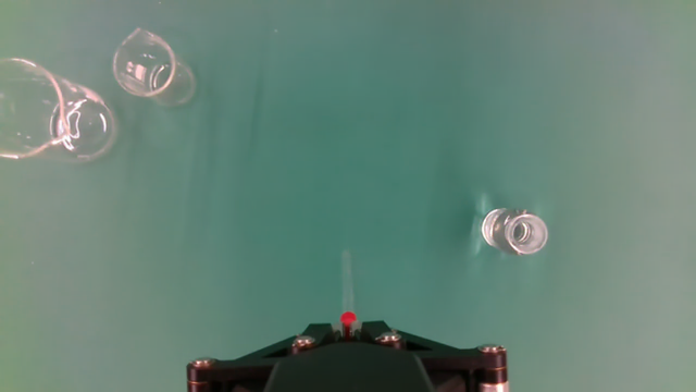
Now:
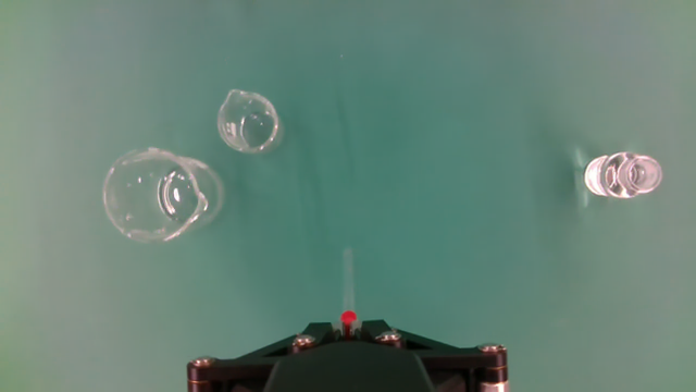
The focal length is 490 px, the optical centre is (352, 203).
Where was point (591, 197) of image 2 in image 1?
[482, 246]
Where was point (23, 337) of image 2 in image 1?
out of view
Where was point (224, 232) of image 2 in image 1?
[103, 175]
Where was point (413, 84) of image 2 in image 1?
[336, 81]
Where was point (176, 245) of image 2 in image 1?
[51, 174]
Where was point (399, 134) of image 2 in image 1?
[308, 127]
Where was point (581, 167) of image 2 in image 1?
[482, 213]
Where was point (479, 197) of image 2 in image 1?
[370, 214]
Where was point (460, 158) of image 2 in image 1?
[363, 169]
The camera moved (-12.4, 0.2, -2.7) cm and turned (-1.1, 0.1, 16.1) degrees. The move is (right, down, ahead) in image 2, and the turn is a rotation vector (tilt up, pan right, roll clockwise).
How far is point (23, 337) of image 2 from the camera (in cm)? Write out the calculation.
Match in image 1: out of view, so can't triangulate
Depth ~ 56.9 cm
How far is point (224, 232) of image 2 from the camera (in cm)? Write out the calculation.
Match in image 1: (103, 175)
Lens distortion: small
Corrected for the turn = (103, 175) rotated by (1.1, -0.1, -16.1) degrees = (103, 236)
Shift in x = 103 - 224 = -121 px
Pixels from centre = 103 - 352 = -249 px
Depth = (focal length * move right - pixels from centre * move ahead) / shift = (490 * (-12.4) - (-249) * (-2.7)) / (-121) = (-6076 - 672.3) / (-121) = -6748.3 / (-121) = 55.8 cm
